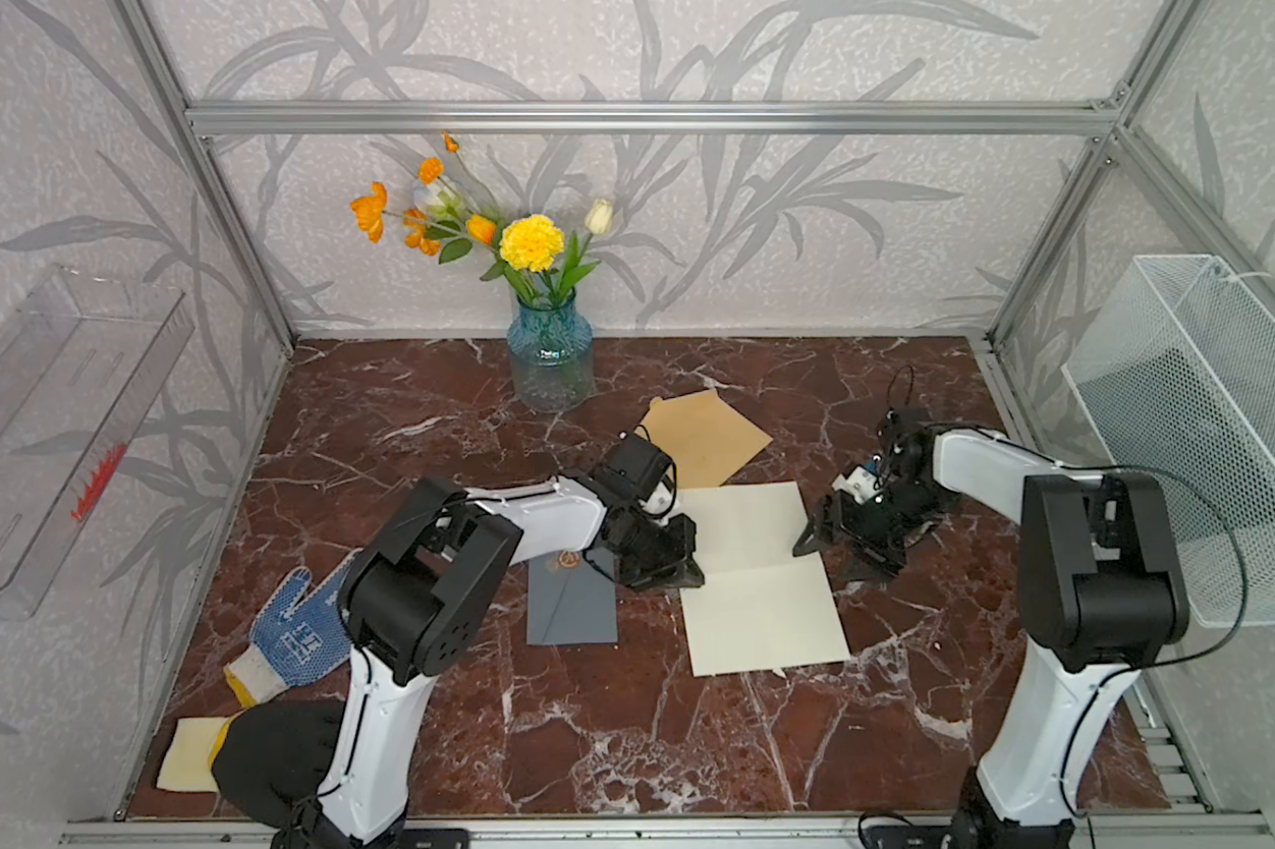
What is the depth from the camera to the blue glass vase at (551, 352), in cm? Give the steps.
Opposite edges: (509, 355), (593, 349)
Physical span: about 12.0 cm
Span in the image = sqrt((593 - 509)^2 + (355 - 349)^2) = 84 px
Focal length: about 750 px
Distance = focal length * physical span / span in the image = 750 * 12.0 / 84 = 107.1 cm
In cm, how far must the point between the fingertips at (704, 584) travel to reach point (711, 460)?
19.7
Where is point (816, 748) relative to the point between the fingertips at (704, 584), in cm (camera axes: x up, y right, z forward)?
-15.2, 10.9, -11.6
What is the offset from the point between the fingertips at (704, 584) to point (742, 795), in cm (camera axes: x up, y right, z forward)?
-18.9, 2.3, -14.5
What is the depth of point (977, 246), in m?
1.151
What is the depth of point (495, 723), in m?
0.849
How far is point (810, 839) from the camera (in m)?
0.781
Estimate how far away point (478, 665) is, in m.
0.889
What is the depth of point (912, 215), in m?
1.113
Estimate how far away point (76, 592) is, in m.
0.810
